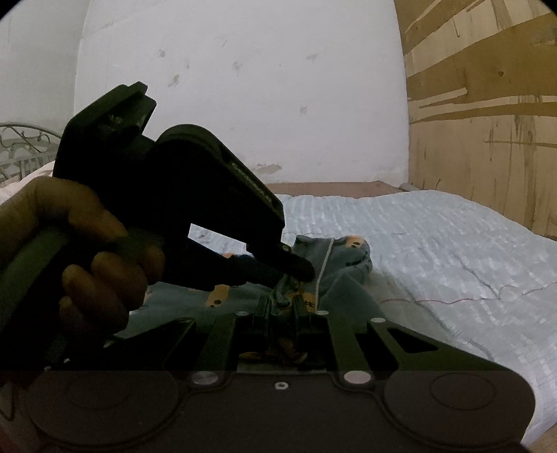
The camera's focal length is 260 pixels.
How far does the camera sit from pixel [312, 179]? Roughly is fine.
Maybe 144 centimeters.
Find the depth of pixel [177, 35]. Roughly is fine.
Estimated at 119 centimeters.
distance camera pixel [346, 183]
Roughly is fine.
135 centimeters from the camera.
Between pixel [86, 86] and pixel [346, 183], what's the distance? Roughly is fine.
I get 205 centimeters.
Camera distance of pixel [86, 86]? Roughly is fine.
131 centimeters, roughly.
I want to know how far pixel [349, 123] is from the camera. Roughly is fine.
Close to 132 centimeters.
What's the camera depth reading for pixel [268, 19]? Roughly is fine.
It's roughly 114 centimeters from the lens.
